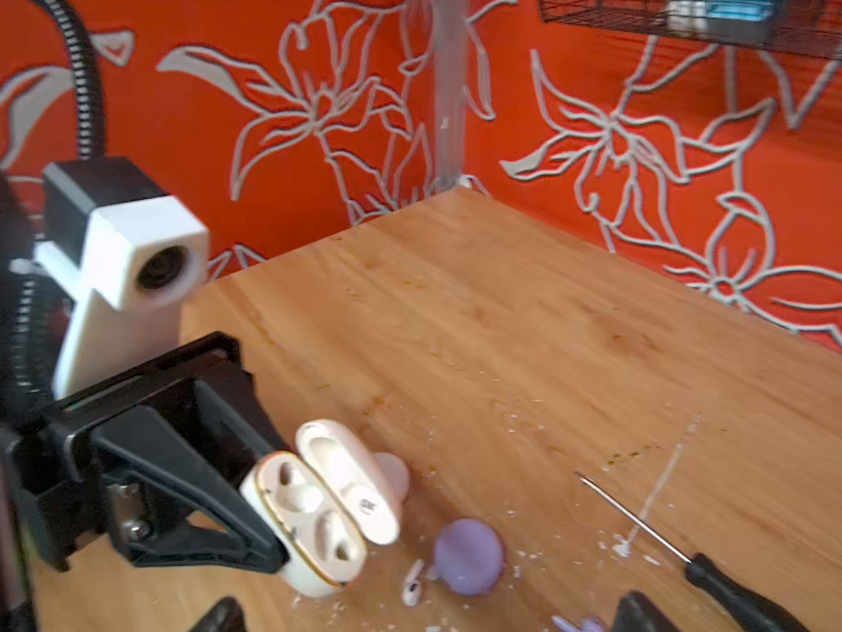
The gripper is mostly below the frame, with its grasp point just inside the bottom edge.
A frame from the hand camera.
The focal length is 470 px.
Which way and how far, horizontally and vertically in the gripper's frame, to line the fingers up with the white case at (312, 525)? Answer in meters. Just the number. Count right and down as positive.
[-0.042, 0.044]
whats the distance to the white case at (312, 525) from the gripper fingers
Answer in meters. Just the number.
0.090
